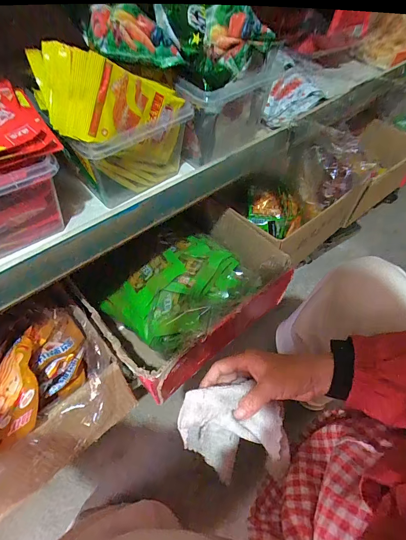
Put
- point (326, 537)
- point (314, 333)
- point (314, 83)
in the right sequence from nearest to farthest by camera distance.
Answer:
point (326, 537), point (314, 333), point (314, 83)

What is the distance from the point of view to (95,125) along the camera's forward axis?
0.311 m

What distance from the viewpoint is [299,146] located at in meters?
0.577

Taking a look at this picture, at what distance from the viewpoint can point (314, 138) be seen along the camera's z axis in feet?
1.877

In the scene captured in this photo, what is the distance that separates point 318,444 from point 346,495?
9.9cm

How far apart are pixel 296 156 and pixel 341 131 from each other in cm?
8.9

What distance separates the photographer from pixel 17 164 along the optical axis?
28.7cm

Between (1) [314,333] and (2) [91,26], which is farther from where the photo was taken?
(1) [314,333]

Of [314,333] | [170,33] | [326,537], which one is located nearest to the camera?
[326,537]

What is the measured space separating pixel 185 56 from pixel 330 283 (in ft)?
1.156

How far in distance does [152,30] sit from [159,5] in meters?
0.035

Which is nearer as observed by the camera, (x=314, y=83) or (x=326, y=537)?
(x=326, y=537)

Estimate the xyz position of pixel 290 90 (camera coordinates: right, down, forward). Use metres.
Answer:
(0.155, -0.318, 0.551)

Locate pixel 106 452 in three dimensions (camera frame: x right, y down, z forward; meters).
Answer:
(-0.202, 0.382, 0.652)

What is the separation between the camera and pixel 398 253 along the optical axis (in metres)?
1.053

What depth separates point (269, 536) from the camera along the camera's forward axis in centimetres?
33.0

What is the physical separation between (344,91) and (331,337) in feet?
1.521

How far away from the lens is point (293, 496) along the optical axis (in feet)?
1.127

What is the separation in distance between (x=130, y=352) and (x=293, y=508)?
0.384 metres

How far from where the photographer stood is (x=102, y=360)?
18.39 inches

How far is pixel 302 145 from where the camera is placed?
1.898ft

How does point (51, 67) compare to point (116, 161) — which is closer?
point (51, 67)

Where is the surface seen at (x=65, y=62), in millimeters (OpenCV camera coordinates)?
(-129, -196, 293)
